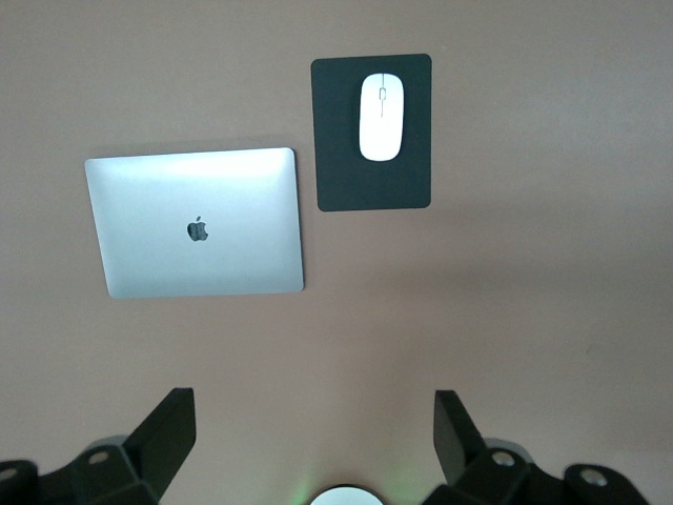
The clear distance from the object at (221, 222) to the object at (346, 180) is 1.1 inches.
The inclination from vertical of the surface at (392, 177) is 89°.
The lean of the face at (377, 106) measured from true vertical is 83°.
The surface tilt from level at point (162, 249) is 1°.
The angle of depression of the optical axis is 78°.
